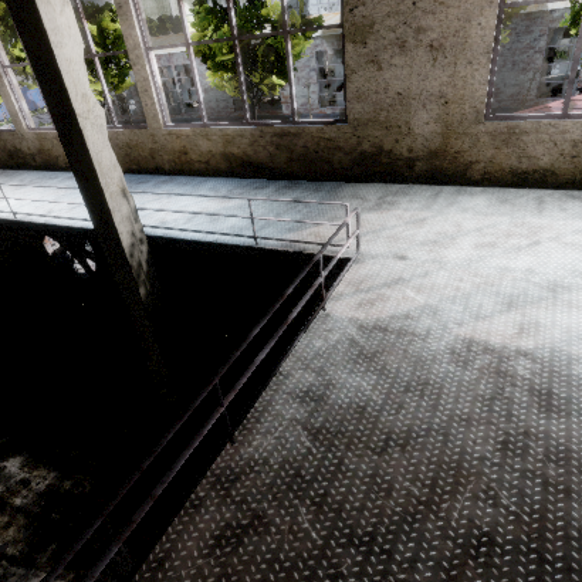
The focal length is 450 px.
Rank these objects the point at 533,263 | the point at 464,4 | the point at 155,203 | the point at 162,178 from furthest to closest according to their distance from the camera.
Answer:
the point at 162,178
the point at 155,203
the point at 464,4
the point at 533,263

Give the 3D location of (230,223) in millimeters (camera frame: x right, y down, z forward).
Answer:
(-936, -996, 7000)

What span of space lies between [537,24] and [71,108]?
25005 millimetres

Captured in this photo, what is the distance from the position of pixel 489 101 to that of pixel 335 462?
559cm

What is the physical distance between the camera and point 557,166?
6501 millimetres

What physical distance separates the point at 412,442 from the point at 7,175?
1194 cm

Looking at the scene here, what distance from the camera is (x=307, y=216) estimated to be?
6884mm

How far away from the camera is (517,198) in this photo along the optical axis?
6571 millimetres

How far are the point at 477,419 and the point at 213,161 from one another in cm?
709

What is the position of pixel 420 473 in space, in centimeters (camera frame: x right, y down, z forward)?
(86, 123, 299)

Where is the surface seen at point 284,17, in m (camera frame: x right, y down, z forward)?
(-0.12, -4.01, 7.09)

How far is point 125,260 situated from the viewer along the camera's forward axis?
6.67 metres

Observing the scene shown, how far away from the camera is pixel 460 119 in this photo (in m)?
6.71

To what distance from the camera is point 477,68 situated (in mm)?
6328

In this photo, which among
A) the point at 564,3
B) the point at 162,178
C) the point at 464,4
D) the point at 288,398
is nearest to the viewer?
the point at 288,398

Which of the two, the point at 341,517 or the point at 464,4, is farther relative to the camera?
the point at 464,4

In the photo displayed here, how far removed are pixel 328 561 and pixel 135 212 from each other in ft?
18.1

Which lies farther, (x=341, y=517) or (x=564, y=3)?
(x=564, y=3)

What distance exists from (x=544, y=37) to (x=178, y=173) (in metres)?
22.3

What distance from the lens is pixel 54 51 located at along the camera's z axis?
17.3ft

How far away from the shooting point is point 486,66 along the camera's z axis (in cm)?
627

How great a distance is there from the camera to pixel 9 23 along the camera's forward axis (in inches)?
1310

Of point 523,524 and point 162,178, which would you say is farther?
point 162,178
